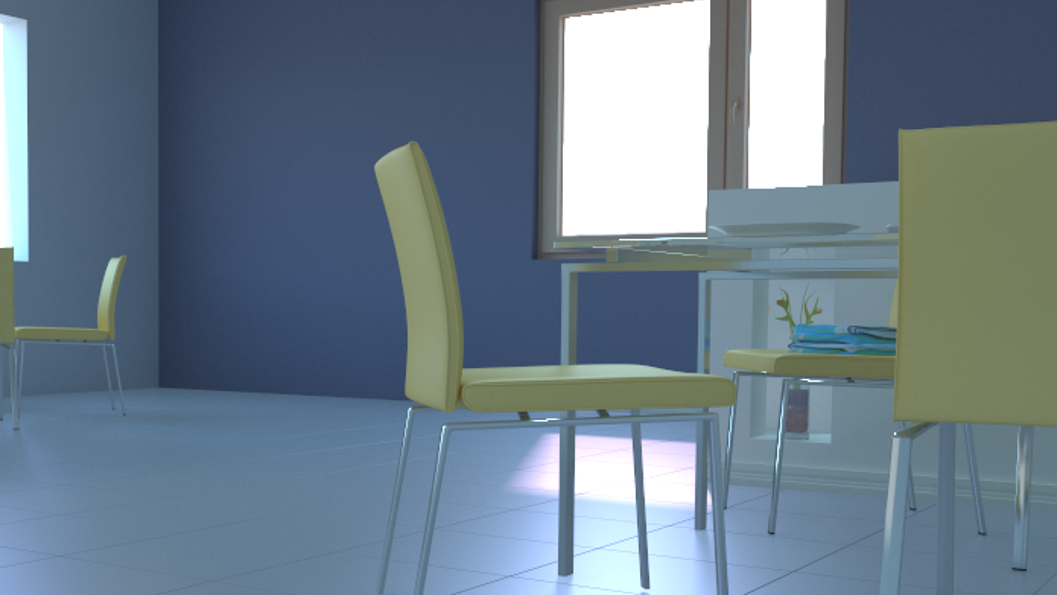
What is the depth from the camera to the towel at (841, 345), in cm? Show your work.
Opposite edges: (789, 344), (895, 347)
Physical size across the view: about 23.8 cm
Size in pixels = sqrt((895 - 789)^2 + (347 - 344)^2) = 106 px
Focal length: about 1350 px
Distance from the camera = focal length * physical size / size in pixels = 1350 * 23.8 / 106 = 303.1 cm
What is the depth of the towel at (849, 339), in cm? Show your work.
Opposite edges: (793, 338), (893, 339)
Physical size across the view: about 22.4 cm
Size in pixels = sqrt((893 - 793)^2 + (339 - 338)^2) = 100 px
Distance from the camera = focal length * physical size / size in pixels = 1350 * 22.4 / 100 = 302.4 cm
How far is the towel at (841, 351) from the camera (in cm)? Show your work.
Opposite edges: (789, 351), (895, 351)
Physical size across the view: about 23.7 cm
Size in pixels = 895 - 789 = 106 px
Distance from the camera = focal length * physical size / size in pixels = 1350 * 23.7 / 106 = 301.8 cm
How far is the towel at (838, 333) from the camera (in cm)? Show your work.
Opposite edges: (794, 330), (897, 334)
Physical size across the view: about 22.9 cm
Size in pixels = sqrt((897 - 794)^2 + (334 - 330)^2) = 103 px
Distance from the camera = focal length * physical size / size in pixels = 1350 * 22.9 / 103 = 300.1 cm
